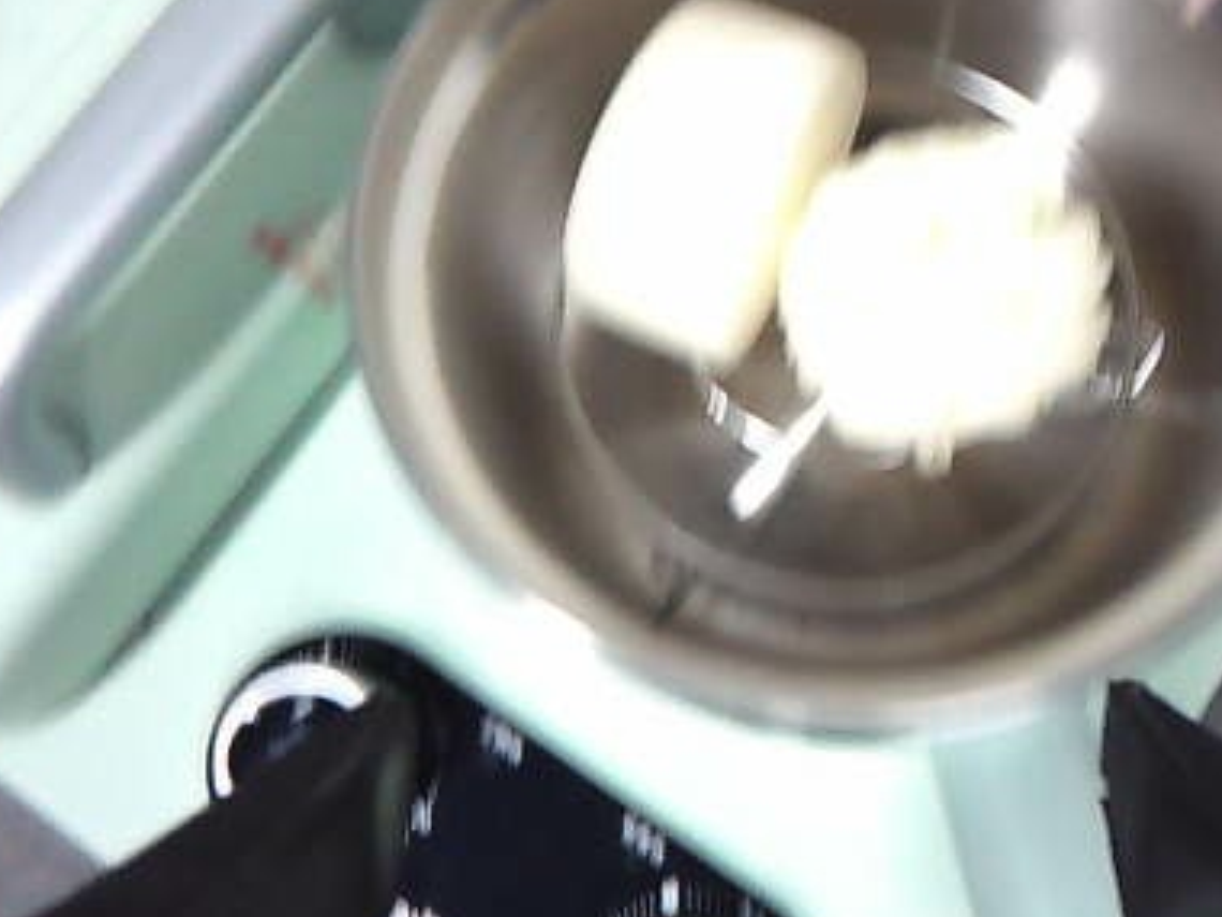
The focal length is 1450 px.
Measured in 3D, the distance from the ridged bun seen at column 950, row 294 to the small steamer seen at column 866, row 233 is 16 mm.
The maximum extent of the smooth bun seen at column 709, row 168 is roughly 61 mm.
A grasp on the smooth bun seen at column 709, row 168 requires a jaw opening of about 37 mm.
